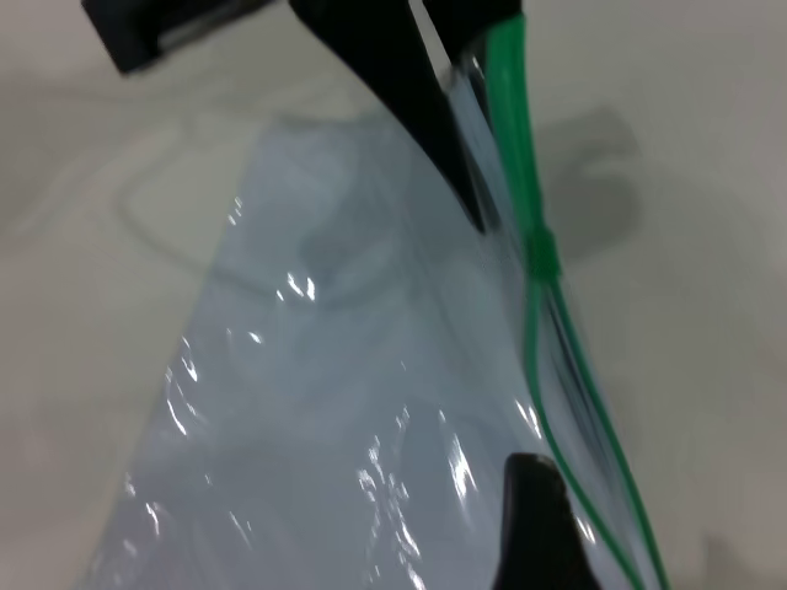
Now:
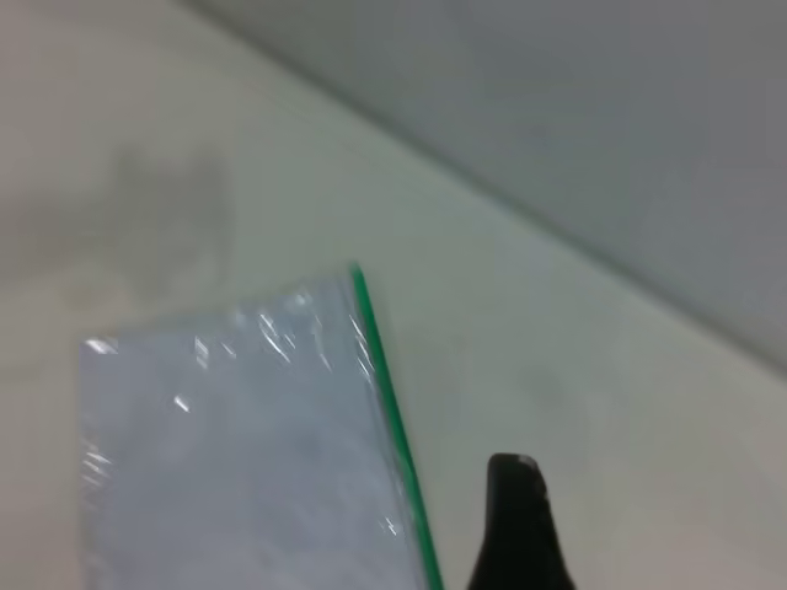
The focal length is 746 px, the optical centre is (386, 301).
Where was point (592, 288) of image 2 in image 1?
out of view
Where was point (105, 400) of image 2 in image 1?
[219, 142]
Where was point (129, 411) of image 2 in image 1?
[251, 162]
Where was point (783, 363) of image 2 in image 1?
out of view
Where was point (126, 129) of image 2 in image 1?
out of view
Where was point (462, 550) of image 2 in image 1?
out of view
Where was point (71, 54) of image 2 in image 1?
out of view
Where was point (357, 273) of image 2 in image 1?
out of view
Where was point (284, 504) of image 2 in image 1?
[470, 344]
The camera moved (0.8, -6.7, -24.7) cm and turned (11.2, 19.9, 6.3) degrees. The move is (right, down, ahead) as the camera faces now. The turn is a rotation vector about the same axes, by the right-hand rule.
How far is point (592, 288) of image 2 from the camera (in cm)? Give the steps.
In image 1: out of view, so can't triangulate
Estimated depth ~ 63.4 cm
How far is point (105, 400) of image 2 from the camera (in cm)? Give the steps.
In image 1: (219, 142)
Lens distortion: small
With the camera's turn undone = (219, 142) rotated by (-11.2, -19.9, -6.3) degrees = (-94, 316)
Shift in x = -94 - 105 = -199 px
Pixels from centre = -94 - 386 = -480 px
Depth = (focal length * move right - pixels from centre * move ahead) / shift = (746 * 0.8 - (-480) * (-24.7)) / (-199) = (596.8 - 11856) / (-199) = -11259.2 / (-199) = 56.6 cm
